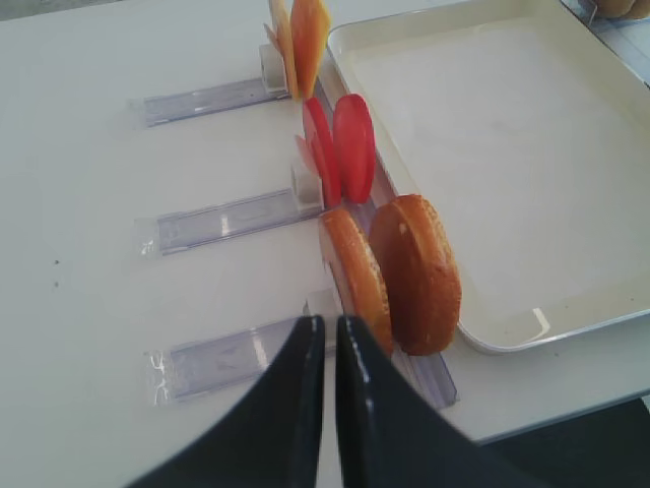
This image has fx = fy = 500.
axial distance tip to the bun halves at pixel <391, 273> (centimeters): 16.6
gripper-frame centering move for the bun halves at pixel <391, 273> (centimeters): 4.0 to the right, 6.9 down
